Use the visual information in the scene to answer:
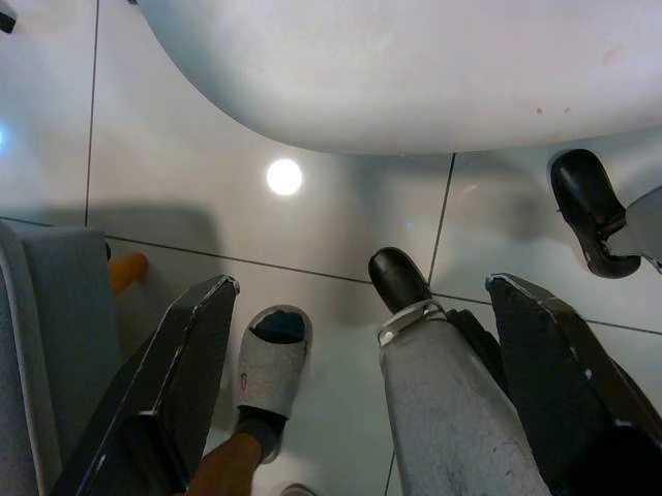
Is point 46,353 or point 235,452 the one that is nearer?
point 46,353

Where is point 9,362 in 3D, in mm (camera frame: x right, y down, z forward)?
(-322, 116, 415)

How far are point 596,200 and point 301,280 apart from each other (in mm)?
467

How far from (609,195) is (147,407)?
692 mm

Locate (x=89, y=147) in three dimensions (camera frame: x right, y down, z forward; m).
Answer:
(-0.454, -0.183, 0.776)

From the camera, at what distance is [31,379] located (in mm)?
425

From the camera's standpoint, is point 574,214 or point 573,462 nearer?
point 573,462

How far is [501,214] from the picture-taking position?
670 mm

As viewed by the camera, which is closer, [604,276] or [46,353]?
[46,353]

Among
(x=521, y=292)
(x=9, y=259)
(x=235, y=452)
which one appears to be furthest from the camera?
(x=235, y=452)

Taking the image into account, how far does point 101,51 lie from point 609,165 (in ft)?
2.883

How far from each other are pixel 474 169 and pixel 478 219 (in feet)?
0.260

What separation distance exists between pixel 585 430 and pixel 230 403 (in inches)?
30.27

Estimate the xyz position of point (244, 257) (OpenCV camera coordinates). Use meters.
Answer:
(-0.156, 0.021, 0.731)

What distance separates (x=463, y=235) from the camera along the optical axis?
2.234 feet

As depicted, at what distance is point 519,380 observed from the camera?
0.314 feet

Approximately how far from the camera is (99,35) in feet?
2.462

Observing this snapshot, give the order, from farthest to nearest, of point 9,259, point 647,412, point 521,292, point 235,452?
point 235,452 → point 9,259 → point 521,292 → point 647,412

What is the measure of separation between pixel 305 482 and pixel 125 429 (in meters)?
0.805

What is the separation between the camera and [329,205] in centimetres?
70.3

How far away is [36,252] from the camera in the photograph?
428 mm

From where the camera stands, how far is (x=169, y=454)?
7.0cm

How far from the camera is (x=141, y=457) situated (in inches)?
2.68
